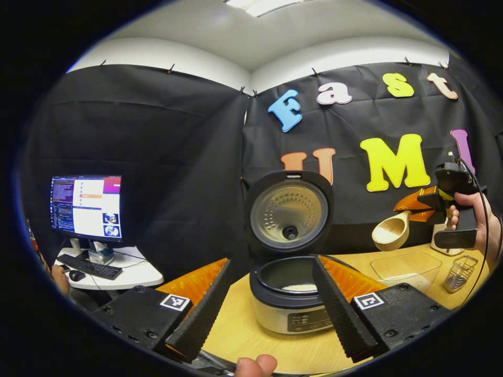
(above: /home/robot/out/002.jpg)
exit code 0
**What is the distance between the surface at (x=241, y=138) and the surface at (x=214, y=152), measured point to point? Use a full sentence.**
The Euclidean distance from the surface at (x=241, y=138) to the surface at (x=214, y=152) measures 0.249 m.

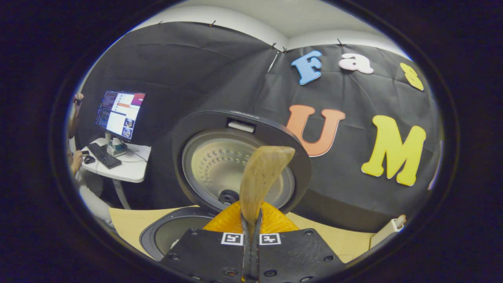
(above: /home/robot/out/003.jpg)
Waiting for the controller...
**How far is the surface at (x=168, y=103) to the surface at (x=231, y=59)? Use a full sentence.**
The estimated distance from the surface at (x=231, y=59) to the surface at (x=168, y=103) is 0.620 m.

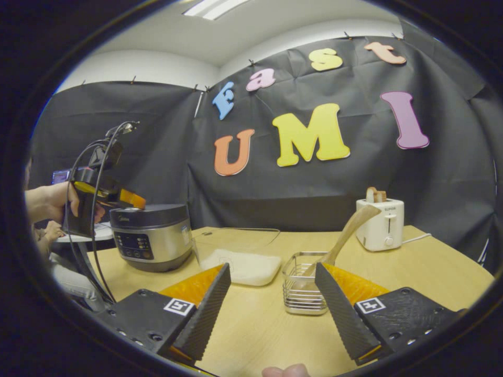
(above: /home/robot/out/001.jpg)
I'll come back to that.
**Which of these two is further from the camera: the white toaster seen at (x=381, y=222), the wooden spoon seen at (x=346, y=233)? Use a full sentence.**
Of the two, the white toaster seen at (x=381, y=222) and the wooden spoon seen at (x=346, y=233), the farther is the white toaster.

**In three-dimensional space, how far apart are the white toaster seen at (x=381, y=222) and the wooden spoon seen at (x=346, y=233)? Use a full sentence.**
The segment joining the white toaster seen at (x=381, y=222) and the wooden spoon seen at (x=346, y=233) has a length of 0.277 m.

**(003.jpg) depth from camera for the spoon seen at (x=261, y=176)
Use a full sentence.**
The range from the camera to the spoon seen at (x=261, y=176) is 0.093 m.

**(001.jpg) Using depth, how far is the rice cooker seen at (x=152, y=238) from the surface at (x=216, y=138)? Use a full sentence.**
Measured in 3D, the distance from the rice cooker seen at (x=152, y=238) to the surface at (x=216, y=138) is 0.982 m.

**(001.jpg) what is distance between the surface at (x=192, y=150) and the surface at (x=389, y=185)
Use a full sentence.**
The surface at (x=192, y=150) and the surface at (x=389, y=185) sit about 1.305 m from each other.

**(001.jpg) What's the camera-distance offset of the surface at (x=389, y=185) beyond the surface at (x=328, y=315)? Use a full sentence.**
Relative to the surface at (x=328, y=315), the surface at (x=389, y=185) is further back by 0.352 m.

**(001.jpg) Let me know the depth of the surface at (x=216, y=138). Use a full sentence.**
The camera sees the surface at (x=216, y=138) at a depth of 1.186 m.

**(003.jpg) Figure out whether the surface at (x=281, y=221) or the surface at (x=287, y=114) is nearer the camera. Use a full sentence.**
Measured from the camera, the closer of the surface at (x=287, y=114) and the surface at (x=281, y=221) is the surface at (x=281, y=221).

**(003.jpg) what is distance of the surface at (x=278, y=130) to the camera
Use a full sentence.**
Measured from the camera, the surface at (x=278, y=130) is 0.121 m away.

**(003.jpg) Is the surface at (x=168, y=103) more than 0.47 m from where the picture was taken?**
Yes

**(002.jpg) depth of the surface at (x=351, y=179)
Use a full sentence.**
The distance from the camera to the surface at (x=351, y=179) is 0.690 m.

